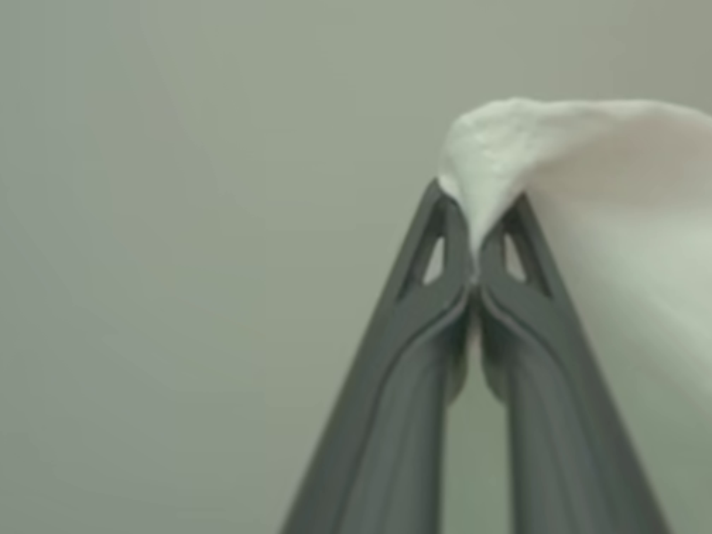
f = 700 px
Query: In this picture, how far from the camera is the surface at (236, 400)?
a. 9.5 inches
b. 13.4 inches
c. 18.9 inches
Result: b
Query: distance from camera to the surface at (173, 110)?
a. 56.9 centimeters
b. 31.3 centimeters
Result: b
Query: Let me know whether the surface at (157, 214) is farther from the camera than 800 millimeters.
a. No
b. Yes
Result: a
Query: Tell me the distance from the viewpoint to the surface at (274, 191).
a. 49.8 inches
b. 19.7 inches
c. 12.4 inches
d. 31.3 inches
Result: c
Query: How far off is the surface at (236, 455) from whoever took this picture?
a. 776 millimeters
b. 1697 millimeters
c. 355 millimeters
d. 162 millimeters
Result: c
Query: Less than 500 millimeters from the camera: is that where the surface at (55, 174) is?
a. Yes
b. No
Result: a
